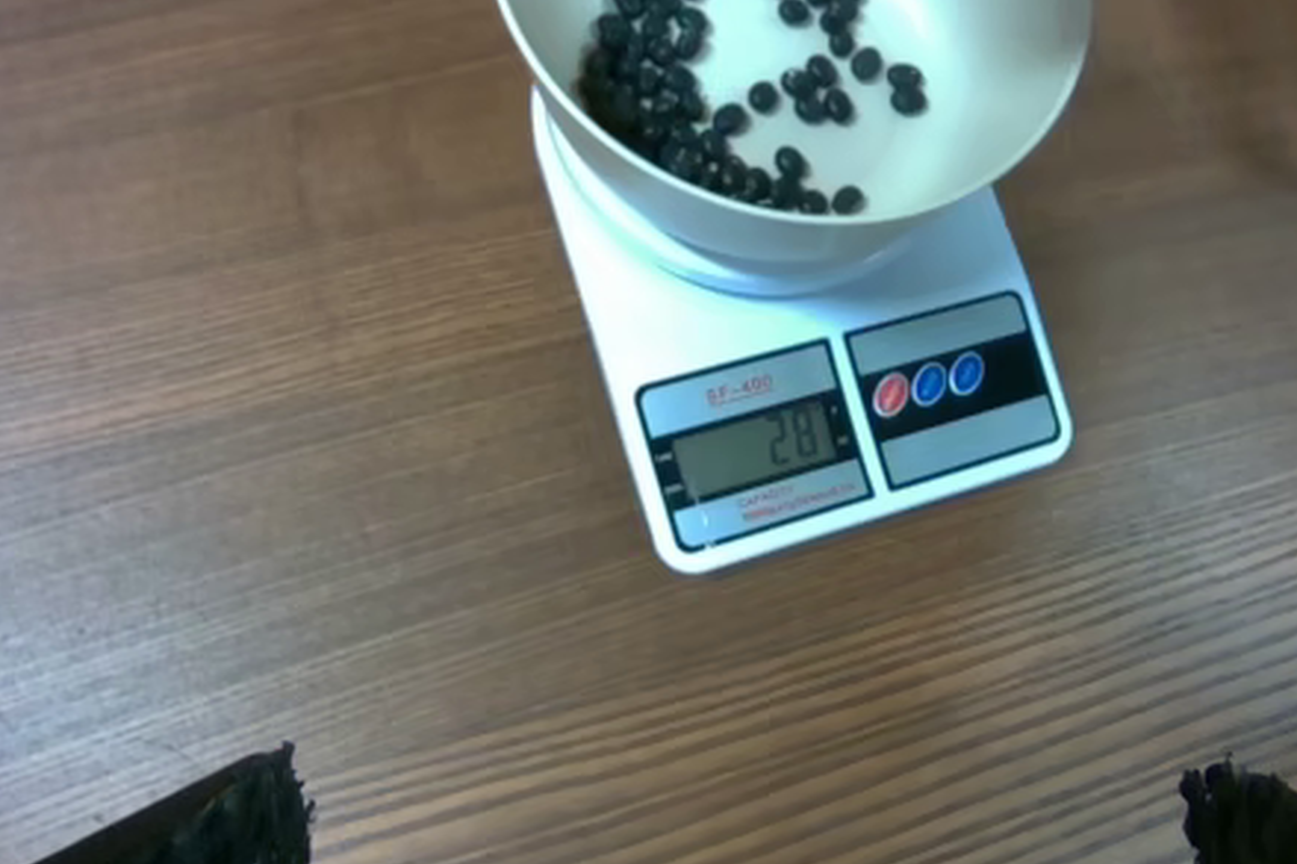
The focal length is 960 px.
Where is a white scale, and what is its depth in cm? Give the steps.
Position in the image: (832, 399)
Edge pixels: (596, 341), (1003, 221)
Apparent size = sqrt((1003 - 596)^2 + (341 - 221)^2) = 424 px
Real size: about 15.0 cm
Distance = focal length * real size / apparent size = 960 * 15.0 / 424 = 34.0 cm
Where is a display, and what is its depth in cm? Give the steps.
Position in the image: (764, 446)
Edge pixels: (681, 472), (830, 428)
Apparent size = sqrt((830 - 681)^2 + (472 - 428)^2) = 155 px
Real size: about 5.2 cm
Distance = focal length * real size / apparent size = 960 * 5.2 / 155 = 32.2 cm
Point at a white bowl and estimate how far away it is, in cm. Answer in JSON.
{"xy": [977, 13], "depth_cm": 30.9}
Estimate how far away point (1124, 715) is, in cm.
33.7
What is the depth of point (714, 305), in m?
0.314
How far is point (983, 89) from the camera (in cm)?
30.6
